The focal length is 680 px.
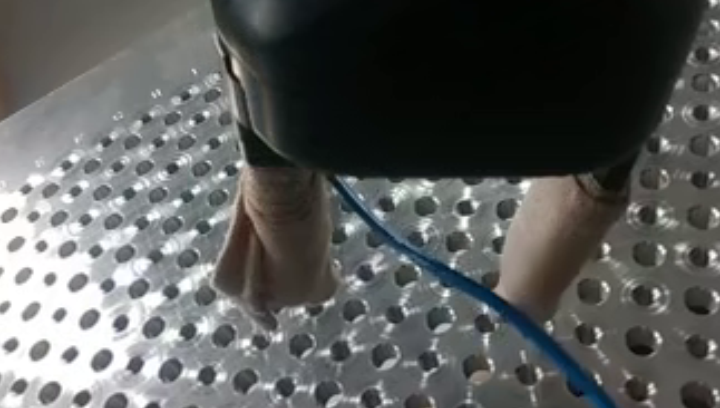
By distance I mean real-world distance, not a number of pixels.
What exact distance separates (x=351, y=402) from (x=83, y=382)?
96 mm

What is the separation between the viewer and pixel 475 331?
19.5 centimetres

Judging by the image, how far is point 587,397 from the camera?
17.3 cm

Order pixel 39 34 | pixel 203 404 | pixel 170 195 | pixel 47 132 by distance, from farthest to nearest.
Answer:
1. pixel 39 34
2. pixel 47 132
3. pixel 170 195
4. pixel 203 404

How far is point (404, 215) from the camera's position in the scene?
23.0 centimetres

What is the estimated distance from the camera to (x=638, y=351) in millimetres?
180

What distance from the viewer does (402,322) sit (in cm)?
20.4

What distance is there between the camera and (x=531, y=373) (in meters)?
0.18

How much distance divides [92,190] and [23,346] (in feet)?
0.24

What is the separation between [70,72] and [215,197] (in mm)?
1614

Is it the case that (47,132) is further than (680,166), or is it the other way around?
(47,132)

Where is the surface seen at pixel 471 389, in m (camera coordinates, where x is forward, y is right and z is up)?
(0.184, 0.031, -0.051)

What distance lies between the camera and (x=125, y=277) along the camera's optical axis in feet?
0.83

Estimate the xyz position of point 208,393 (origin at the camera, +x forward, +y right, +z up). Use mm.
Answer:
(210, -47, -59)

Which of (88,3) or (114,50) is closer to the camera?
(114,50)

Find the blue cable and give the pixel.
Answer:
(571,364)

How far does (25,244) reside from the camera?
280 millimetres

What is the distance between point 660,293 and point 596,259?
0.067ft
